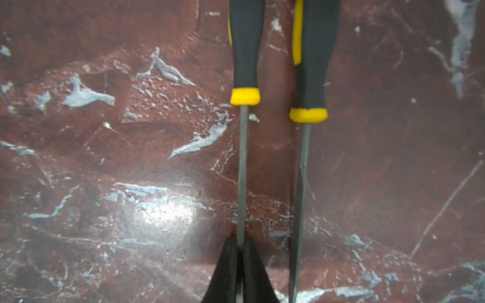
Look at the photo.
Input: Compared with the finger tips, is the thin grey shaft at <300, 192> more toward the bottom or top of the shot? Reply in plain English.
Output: The thin grey shaft at <300, 192> is closer to the top edge than the finger tips.
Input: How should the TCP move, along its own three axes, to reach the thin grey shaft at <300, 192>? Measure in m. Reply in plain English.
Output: About 0.031 m right, 0.031 m up and 0.006 m forward.
